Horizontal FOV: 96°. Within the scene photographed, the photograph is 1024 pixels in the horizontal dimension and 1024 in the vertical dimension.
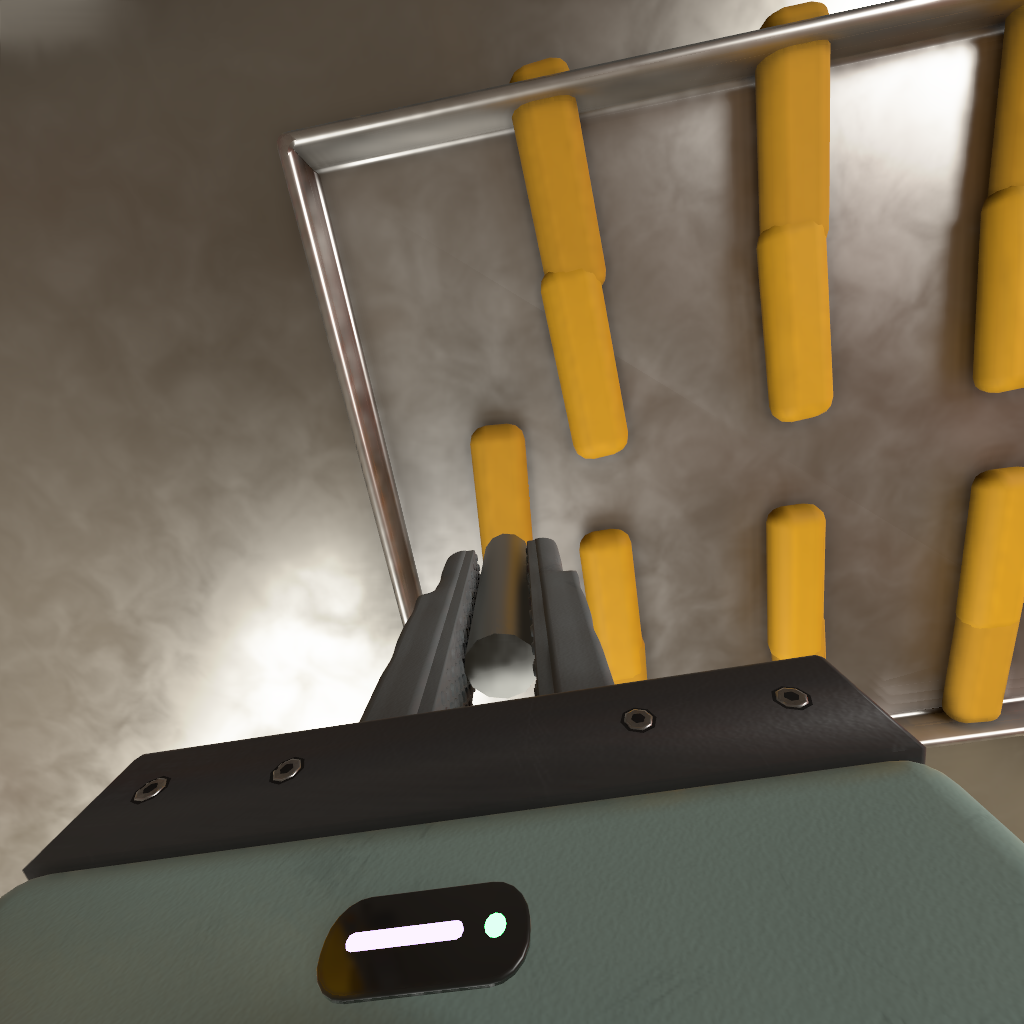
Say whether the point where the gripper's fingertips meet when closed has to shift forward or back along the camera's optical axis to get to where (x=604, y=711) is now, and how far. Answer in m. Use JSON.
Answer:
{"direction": "back", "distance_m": 0.118}

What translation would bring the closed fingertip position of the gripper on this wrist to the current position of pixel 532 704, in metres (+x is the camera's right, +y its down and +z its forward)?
(0.006, 0.005, -0.114)

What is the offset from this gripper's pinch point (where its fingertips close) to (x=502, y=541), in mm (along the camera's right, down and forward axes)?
(-2, -12, 8)

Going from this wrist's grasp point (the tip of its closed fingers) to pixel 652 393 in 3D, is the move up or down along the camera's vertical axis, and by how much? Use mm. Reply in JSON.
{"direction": "up", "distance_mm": 143}

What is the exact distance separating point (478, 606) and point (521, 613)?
0.63 inches

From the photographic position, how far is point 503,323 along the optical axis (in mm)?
446

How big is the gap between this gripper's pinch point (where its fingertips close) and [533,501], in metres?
0.31

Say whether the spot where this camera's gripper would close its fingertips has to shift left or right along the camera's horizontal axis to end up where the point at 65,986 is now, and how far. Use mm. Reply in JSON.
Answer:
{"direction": "left", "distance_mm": 39}

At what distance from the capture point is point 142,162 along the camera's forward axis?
424 mm

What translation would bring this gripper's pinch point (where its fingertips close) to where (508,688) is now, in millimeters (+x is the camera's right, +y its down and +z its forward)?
(1, 23, -60)

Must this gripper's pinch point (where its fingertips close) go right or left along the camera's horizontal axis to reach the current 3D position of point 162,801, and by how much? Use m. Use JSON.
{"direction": "left", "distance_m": 0.047}

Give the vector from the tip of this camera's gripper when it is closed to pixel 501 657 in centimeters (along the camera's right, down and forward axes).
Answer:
(0.0, 1.4, -6.2)

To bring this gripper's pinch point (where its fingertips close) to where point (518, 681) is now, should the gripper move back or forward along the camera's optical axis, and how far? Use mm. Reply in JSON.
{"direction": "back", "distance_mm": 60}

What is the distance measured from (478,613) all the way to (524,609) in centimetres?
1.4

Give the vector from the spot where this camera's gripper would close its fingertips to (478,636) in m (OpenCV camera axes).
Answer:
(-0.006, 0.009, -0.062)

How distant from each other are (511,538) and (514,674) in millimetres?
80

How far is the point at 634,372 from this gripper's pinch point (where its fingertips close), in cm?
34.1

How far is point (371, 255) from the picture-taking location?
0.43m

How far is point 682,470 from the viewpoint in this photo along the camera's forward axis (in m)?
0.48

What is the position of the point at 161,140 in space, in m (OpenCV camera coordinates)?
(-0.319, -0.338, 0.419)
